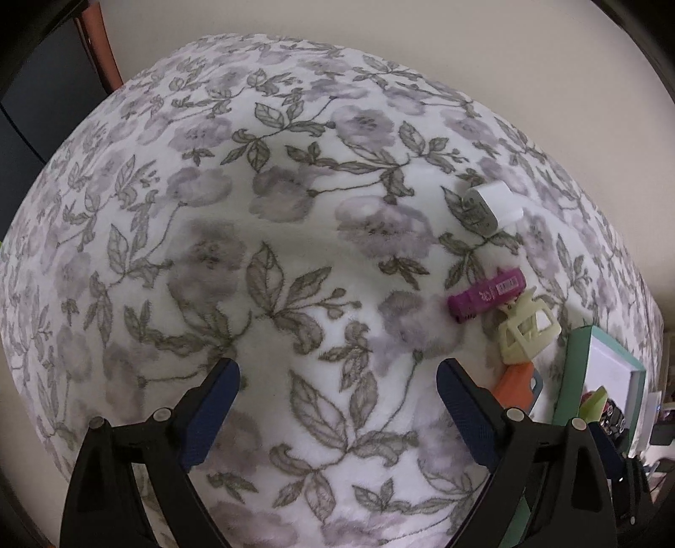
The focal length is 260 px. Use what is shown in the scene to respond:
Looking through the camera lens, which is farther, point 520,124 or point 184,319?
point 520,124

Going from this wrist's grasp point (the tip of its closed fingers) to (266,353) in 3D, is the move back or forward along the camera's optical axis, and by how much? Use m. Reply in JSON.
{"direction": "forward", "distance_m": 0.024}

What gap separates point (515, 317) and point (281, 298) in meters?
0.166

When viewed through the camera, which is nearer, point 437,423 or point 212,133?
point 437,423

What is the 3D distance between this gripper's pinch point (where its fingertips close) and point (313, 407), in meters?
0.044

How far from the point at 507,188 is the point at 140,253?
1.035 ft

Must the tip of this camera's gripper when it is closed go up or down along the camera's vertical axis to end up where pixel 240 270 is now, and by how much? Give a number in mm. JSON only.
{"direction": "up", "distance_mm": 48}

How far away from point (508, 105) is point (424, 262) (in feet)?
1.026

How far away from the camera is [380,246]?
180 mm

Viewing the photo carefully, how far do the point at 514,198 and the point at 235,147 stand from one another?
0.255 m

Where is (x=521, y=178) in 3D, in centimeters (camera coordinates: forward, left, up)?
(22.1, -21.3, 12.8)

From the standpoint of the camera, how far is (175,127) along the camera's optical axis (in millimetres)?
206

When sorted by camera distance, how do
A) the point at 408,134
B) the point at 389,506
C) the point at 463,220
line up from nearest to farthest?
1. the point at 389,506
2. the point at 463,220
3. the point at 408,134

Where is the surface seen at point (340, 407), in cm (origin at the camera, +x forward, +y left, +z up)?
(15.0, -0.3, -7.3)

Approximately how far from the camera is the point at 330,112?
0.220 meters

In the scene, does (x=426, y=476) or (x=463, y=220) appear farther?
(x=463, y=220)

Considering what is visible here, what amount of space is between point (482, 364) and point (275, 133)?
263 mm

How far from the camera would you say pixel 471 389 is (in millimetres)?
85

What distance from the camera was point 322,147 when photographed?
20.4 cm

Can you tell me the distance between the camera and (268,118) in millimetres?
213

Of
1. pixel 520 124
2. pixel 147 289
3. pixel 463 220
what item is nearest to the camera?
pixel 147 289

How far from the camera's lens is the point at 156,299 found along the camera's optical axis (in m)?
0.157

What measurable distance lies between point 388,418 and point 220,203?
0.648ft

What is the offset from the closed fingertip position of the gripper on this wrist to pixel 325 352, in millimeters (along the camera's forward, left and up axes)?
(28, 7, -5)

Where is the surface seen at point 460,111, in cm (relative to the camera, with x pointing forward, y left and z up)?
(24.4, -15.8, 22.7)

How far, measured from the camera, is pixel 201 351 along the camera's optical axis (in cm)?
15.1

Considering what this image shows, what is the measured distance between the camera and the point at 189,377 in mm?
145
